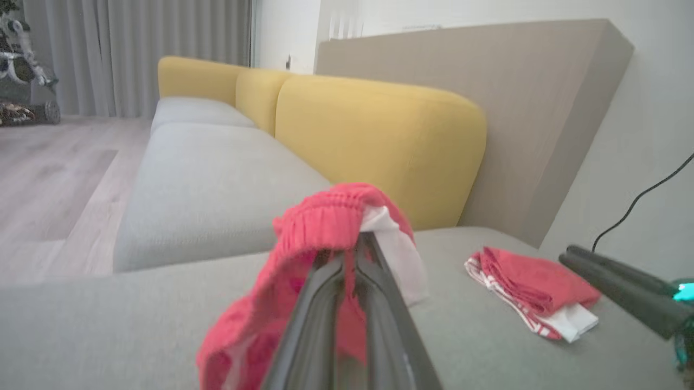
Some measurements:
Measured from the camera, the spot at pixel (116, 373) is 8.9 inches away.
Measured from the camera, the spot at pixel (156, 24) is 104.7 inches away.
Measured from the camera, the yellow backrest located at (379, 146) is 29.1 inches away.
